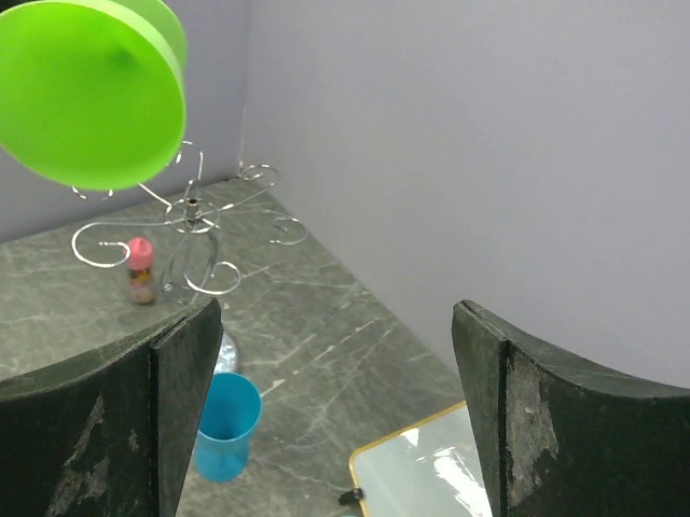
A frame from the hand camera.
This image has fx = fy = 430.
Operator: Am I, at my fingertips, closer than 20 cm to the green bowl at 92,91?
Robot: yes
